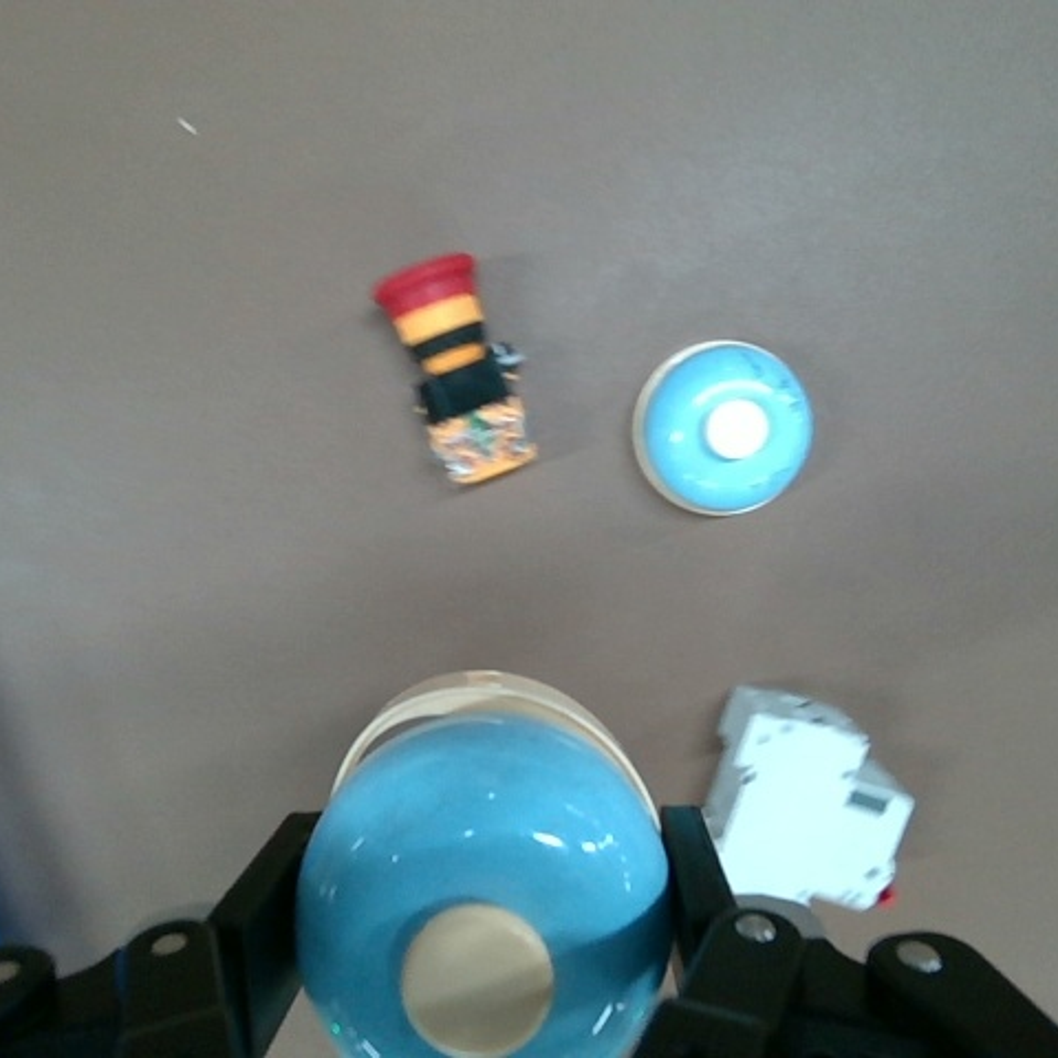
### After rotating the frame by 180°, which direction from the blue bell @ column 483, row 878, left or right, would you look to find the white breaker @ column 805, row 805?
left

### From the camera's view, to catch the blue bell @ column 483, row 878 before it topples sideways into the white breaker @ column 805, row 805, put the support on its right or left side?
right

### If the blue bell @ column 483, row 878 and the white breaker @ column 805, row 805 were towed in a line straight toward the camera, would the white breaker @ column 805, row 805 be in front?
no

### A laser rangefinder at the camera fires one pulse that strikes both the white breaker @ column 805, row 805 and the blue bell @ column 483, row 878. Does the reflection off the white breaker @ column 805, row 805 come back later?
yes

